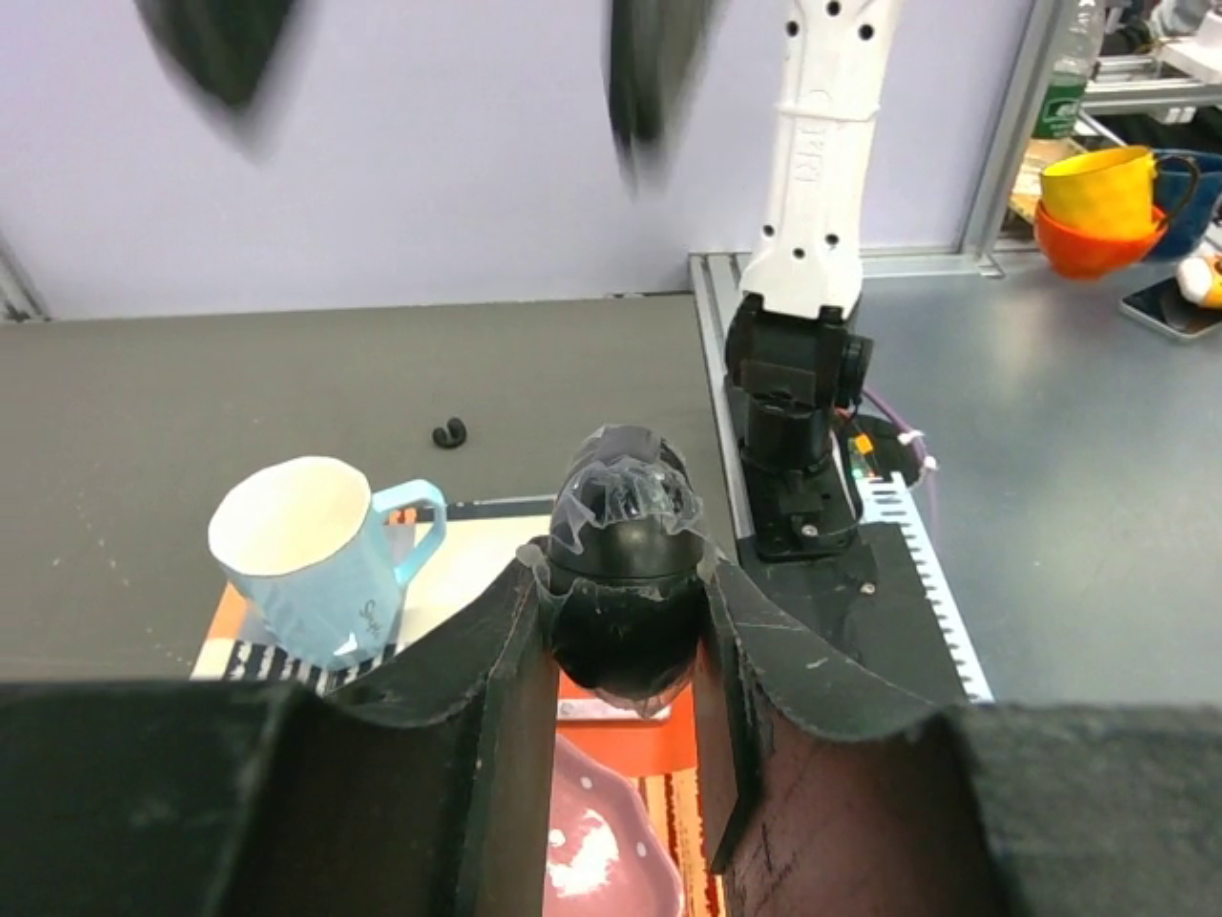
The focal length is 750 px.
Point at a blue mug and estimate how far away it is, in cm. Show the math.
Pixel: (298, 543)
Edge pixels: (226, 498), (404, 591)
Apparent size = √((404 − 226)² + (591 − 498)²) = 201 px
Physical size ≈ 11.3 cm
Distance = focal length × physical size / apparent size = 750 × 11.3 / 201 = 42.2 cm
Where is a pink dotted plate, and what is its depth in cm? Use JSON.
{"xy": [608, 864], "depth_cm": 35.5}
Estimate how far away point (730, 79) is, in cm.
67.4
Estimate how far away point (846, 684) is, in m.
0.079
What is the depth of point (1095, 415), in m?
0.593
